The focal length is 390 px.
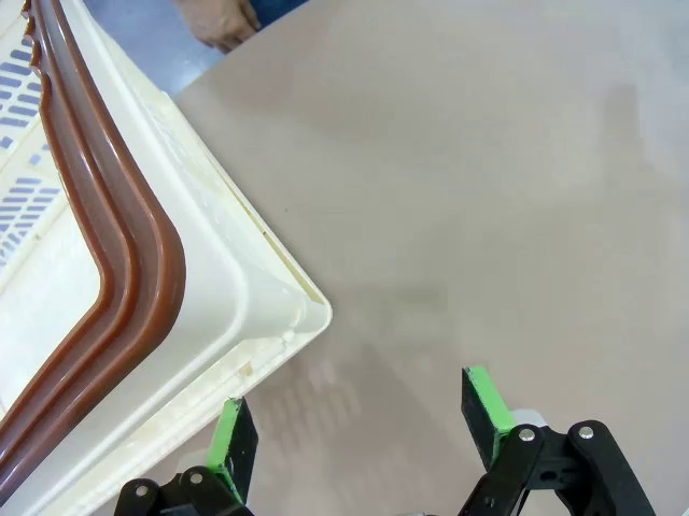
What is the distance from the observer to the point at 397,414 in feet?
0.841

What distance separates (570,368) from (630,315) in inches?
2.46

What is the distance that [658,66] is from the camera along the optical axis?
0.240 metres

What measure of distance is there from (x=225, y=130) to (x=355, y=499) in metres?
0.290

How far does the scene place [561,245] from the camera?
0.247m

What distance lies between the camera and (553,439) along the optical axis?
9.3cm

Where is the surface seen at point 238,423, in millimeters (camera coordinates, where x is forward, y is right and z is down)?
(118, -38, 47)

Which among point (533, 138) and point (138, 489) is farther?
point (533, 138)

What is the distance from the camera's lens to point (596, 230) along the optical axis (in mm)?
244

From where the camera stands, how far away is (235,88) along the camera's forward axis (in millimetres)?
266

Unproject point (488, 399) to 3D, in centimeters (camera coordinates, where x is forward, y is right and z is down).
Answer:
(11.3, 4.2, 3.8)

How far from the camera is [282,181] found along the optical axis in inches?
10.23

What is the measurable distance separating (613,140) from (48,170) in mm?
460

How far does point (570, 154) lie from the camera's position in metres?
0.252

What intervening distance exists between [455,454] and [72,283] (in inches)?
13.81

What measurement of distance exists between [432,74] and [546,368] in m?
0.226

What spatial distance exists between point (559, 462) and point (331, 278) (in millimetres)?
197

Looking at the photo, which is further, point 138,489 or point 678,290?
point 678,290

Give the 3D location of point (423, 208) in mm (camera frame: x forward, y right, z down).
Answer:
(261, 48, -49)

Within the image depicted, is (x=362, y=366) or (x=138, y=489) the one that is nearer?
(x=138, y=489)

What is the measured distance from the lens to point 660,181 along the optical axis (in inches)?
9.39
